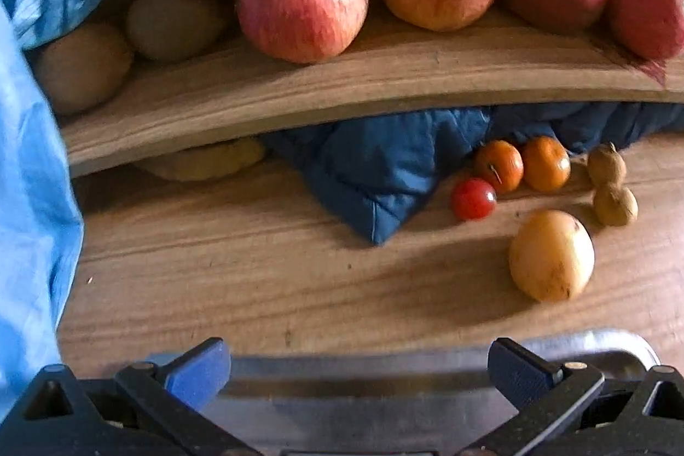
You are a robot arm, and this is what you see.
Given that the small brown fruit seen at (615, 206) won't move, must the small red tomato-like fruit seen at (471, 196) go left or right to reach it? right
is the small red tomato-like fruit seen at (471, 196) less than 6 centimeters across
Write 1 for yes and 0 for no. 1
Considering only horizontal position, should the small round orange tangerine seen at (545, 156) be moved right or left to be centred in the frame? left
